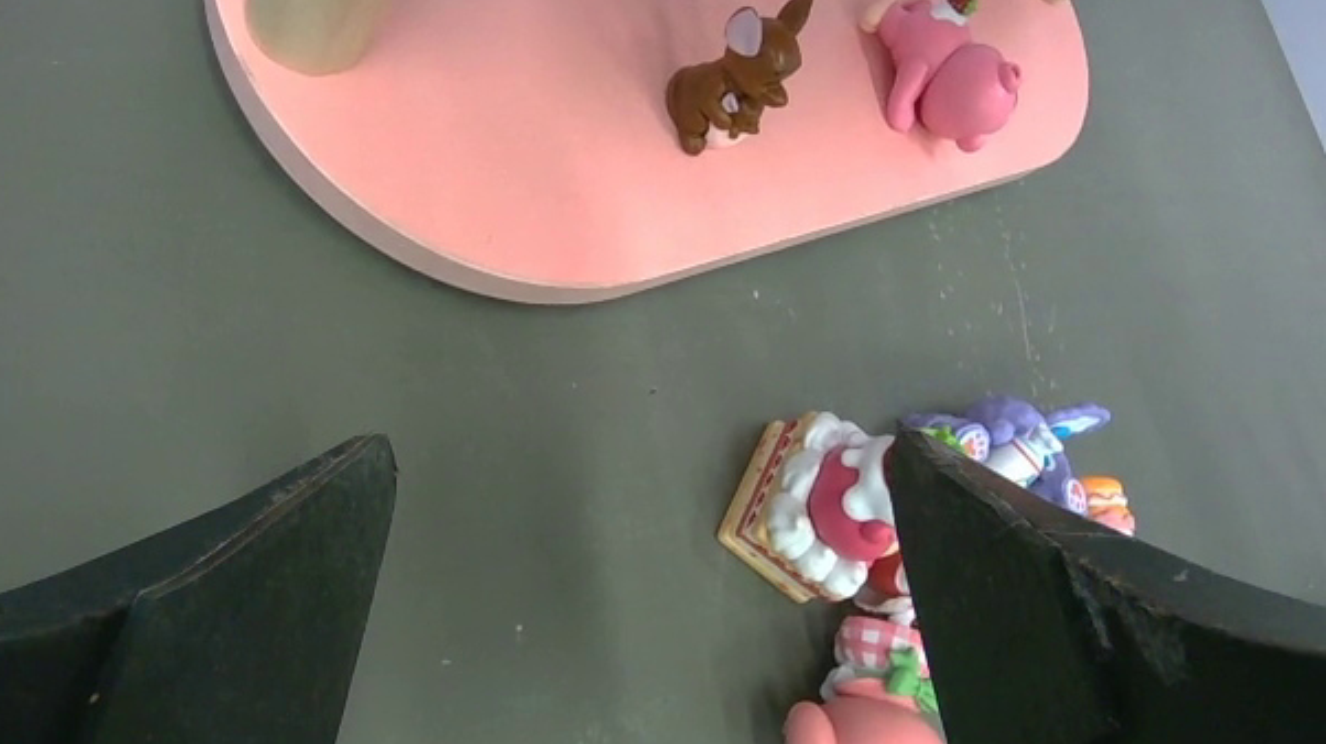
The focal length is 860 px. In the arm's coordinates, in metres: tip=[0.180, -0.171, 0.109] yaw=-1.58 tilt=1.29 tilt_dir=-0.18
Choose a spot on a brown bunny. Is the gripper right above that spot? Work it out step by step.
Brown bunny: at (716, 100)
Spot straight below the gripper: (457, 533)
Error right in the picture: about 0.053 m
Error up in the picture: about 0.124 m
Picture right, in the arm's axes = (cos(yaw), sin(yaw)) = (cos(-1.58), sin(-1.58)) = (-0.009, -1.000)
Picture up, in the arm's axes = (-sin(yaw), cos(yaw)) = (1.000, -0.009)
Move = error right * picture right + error up * picture up = 0.053 * (-0.009, -1.000) + 0.124 * (1.000, -0.009) = (0.124, -0.054) m
New position = tip + move = (0.180, -0.171) + (0.124, -0.054) = (0.304, -0.225) m
Length of the move = sqrt(0.124^2 + (-0.054)^2) = 0.135 m
Lined up (within 0.02 m)? 0.135 >= 0.02, so no
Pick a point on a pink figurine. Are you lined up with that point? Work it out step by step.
Pink figurine: at (957, 84)
Spot straight below the gripper: (457, 533)
Error right in the picture: about 0.154 m
Error up in the picture: about 0.164 m
Picture right, in the arm's axes = (cos(yaw), sin(yaw)) = (cos(-1.58), sin(-1.58)) = (-0.009, -1.000)
Picture up, in the arm's axes = (-sin(yaw), cos(yaw)) = (1.000, -0.009)
Move = error right * picture right + error up * picture up = 0.154 * (-0.009, -1.000) + 0.164 * (1.000, -0.009) = (0.163, -0.155) m
New position = tip + move = (0.180, -0.171) + (0.163, -0.155) = (0.343, -0.326) m
Length of the move = sqrt(0.163^2 + (-0.155)^2) = 0.225 m
Lined up (within 0.02 m)? 0.225 >= 0.02, so no
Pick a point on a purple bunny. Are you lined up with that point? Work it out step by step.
Purple bunny: at (1005, 432)
Spot straight below the gripper: (457, 533)
Error right in the picture: about 0.177 m
Error up in the picture: about 0.042 m
Picture right, in the arm's axes = (cos(yaw), sin(yaw)) = (cos(-1.58), sin(-1.58)) = (-0.009, -1.000)
Picture up, in the arm's axes = (-sin(yaw), cos(yaw)) = (1.000, -0.009)
Move = error right * picture right + error up * picture up = 0.177 * (-0.009, -1.000) + 0.042 * (1.000, -0.009) = (0.040, -0.177) m
New position = tip + move = (0.180, -0.171) + (0.040, -0.177) = (0.220, -0.348) m
Length of the move = sqrt(0.040^2 + (-0.177)^2) = 0.181 m
Lined up (within 0.02 m)? 0.181 >= 0.02, so no
